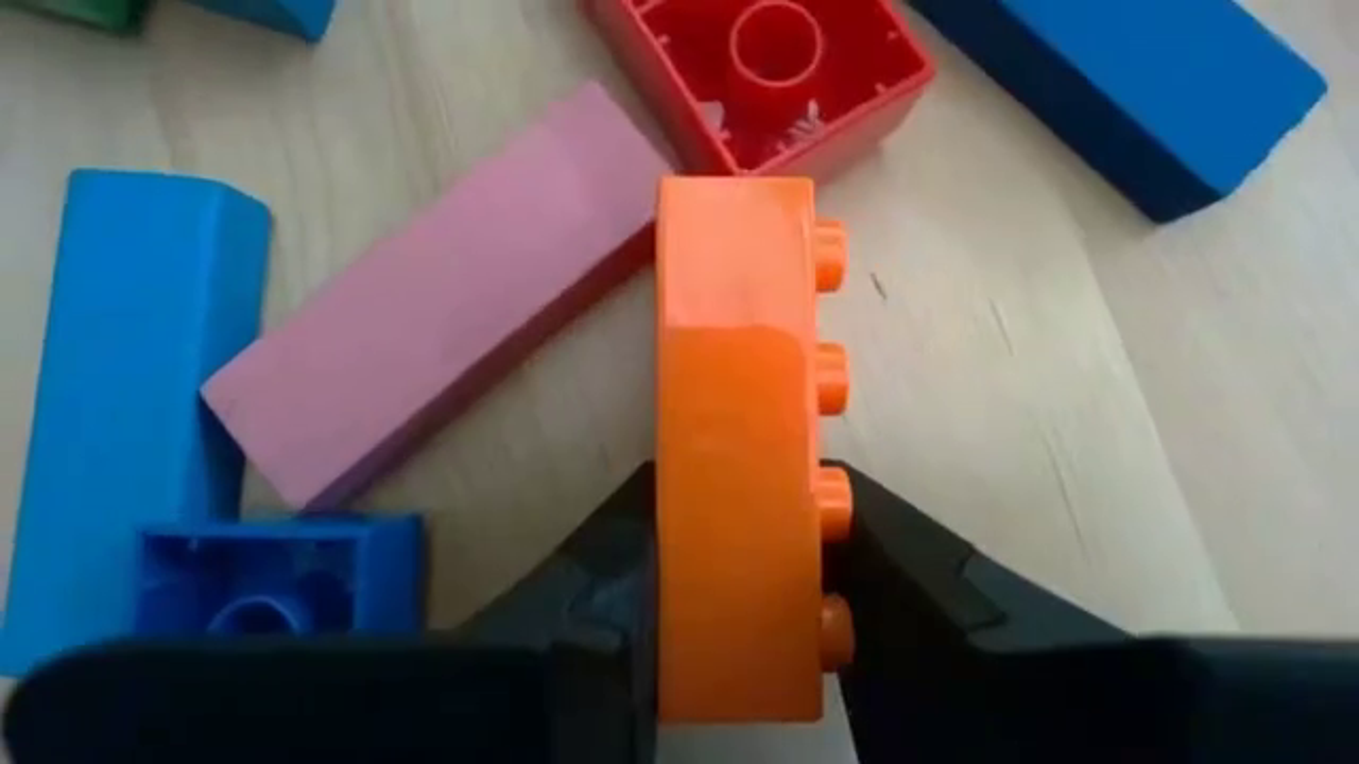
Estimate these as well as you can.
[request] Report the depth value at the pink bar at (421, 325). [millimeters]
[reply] 99 millimeters.
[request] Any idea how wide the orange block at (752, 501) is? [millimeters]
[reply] 18 millimeters.
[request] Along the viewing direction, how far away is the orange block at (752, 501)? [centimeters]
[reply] 8.0 centimeters.
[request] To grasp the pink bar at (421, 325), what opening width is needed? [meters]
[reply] 0.026 meters.
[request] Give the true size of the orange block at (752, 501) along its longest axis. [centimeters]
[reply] 6.3 centimeters.
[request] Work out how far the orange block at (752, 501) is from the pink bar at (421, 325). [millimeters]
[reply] 54 millimeters.
